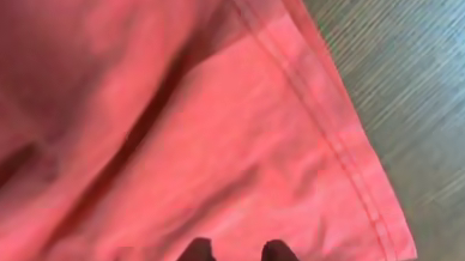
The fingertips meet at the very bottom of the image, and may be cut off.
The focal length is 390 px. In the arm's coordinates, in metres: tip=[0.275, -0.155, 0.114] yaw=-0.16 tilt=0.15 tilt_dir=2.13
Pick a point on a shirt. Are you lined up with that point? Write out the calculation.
Shirt: pixel (158, 117)
Where the gripper would land: (259, 118)
Error right in the image ~ -0.052 m
Error up in the image ~ 0.000 m
Image right, in the arm's axes = (cos(yaw), sin(yaw)) = (cos(-0.16), sin(-0.16)) = (0.987, -0.159)
Image up, in the arm's axes = (-sin(yaw), cos(yaw)) = (0.159, 0.987)
Move = error right * image right + error up * image up = -0.052 * (0.987, -0.159) + 0.000 * (0.159, 0.987) = (-0.051, 0.008) m
Goal = tip + move = (0.275, -0.155) + (-0.051, 0.008) = (0.224, -0.147) m
Distance to move = sqrt((-0.051)**2 + 0.008**2) = 0.052 m
Lined up (within 0.02 m)? 0.052 >= 0.02, so no
